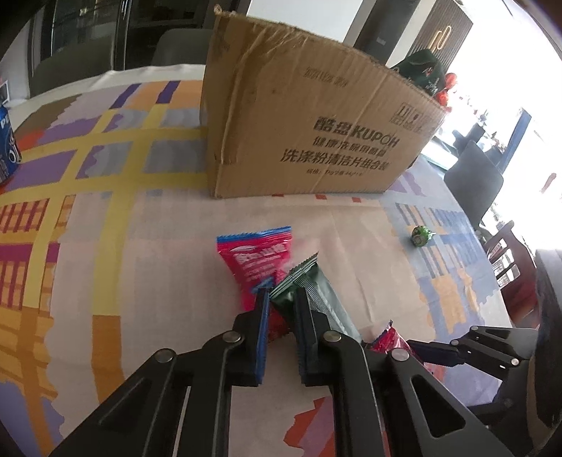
As seen in the photo, which lies farther from the camera: pixel (367, 253) or pixel (248, 378)?
A) pixel (248, 378)
B) pixel (367, 253)
B
As seen in the photo, which lies farther from the camera: pixel (454, 310) or pixel (113, 341)?
A) pixel (454, 310)
B) pixel (113, 341)
A
As seen in the photo, which lies farther from the camera: pixel (113, 306) or pixel (277, 193)?
A) pixel (113, 306)
B) pixel (277, 193)
B
How far off is pixel (232, 139) from whoever took this picture?
A) 5.5 inches
B) 11.2 inches
C) 47.1 inches
D) 23.0 inches
A
